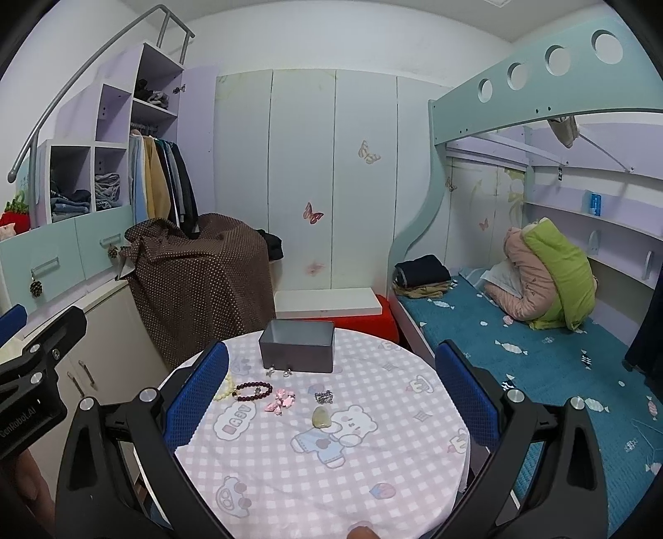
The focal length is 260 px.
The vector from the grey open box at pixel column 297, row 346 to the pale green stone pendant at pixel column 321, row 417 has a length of 14.3 centimeters.
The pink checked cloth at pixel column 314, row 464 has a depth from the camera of 27.9 centimeters.
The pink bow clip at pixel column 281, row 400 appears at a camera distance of 39.5 centimeters.
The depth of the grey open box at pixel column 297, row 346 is 45.7 centimeters.
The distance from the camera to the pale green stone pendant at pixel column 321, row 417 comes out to 35.9 centimeters.
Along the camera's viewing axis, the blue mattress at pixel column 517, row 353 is 84.7 centimeters out.
